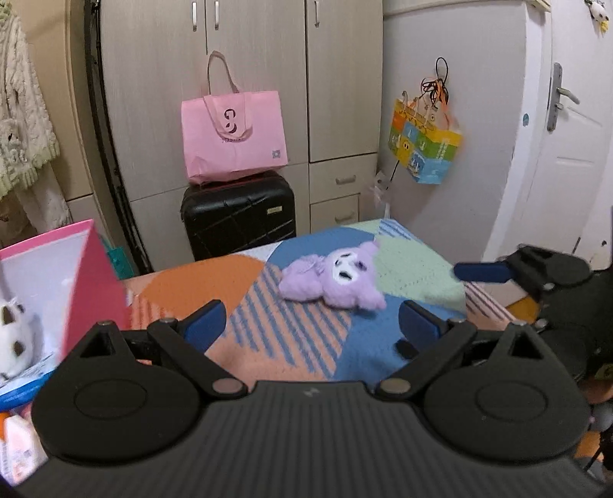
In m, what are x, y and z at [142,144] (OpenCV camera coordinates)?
(-0.545, -0.301, 0.786)

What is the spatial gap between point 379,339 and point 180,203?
89.9cm

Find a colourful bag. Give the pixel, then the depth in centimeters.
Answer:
[423,149], 80.6 centimeters

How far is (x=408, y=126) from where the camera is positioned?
2.797 ft

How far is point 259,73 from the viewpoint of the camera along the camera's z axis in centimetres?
84.2

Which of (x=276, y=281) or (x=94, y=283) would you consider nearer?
(x=94, y=283)

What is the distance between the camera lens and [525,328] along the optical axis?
0.238ft

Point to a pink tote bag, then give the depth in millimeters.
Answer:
[234,138], 806 millimeters

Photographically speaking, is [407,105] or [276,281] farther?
[407,105]

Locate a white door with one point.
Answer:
(567, 153)

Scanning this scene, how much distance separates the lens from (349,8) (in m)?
0.819

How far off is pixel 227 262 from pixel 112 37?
0.846 m

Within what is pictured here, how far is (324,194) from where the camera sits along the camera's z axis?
3.983 ft

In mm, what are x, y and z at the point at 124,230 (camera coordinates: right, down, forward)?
(-533, -16, 700)

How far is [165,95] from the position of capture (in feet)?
2.442

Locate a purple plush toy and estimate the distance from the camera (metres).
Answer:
(333,282), 0.272 metres

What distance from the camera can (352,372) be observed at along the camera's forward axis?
0.732 ft

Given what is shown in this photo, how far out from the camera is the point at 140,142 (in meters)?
0.782

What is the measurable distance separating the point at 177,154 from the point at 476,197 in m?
0.970

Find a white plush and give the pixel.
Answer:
(15,337)

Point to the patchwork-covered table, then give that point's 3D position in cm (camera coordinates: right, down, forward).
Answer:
(291, 337), at (-1.7, 9.5, 25.6)

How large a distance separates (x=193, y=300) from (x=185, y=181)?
743 mm

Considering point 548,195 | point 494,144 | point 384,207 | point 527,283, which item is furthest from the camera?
point 384,207
